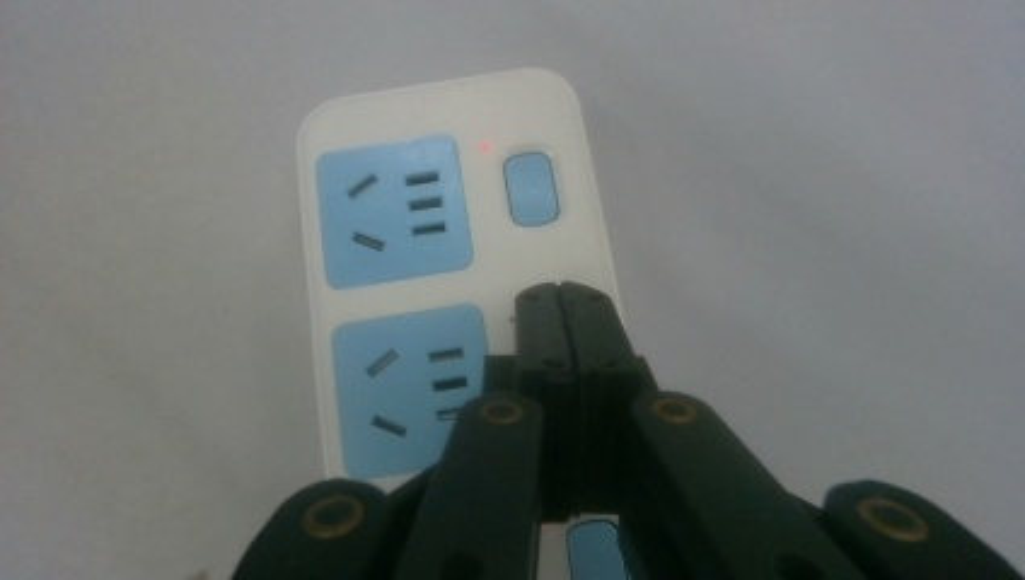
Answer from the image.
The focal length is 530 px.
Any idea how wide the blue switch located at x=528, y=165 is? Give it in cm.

About 1.2 cm across.

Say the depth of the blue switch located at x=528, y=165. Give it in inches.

5.0 in or so.

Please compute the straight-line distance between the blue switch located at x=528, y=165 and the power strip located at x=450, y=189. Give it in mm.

Best guess: 19 mm.

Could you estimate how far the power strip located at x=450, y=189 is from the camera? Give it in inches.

Looks like 4.9 in.

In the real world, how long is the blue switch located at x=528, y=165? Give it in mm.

18 mm, roughly.

